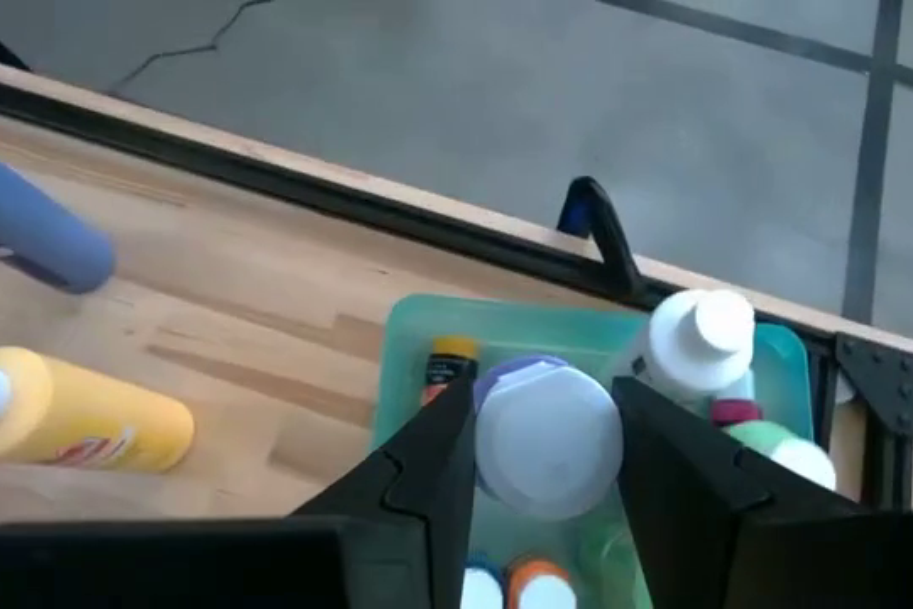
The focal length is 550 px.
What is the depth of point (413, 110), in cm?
148.2
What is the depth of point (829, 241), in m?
1.39
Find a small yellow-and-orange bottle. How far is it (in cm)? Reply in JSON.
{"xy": [38, 411], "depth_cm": 23.4}
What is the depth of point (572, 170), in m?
1.43
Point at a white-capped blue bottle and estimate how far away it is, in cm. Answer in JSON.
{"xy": [4, 217], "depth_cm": 31.1}
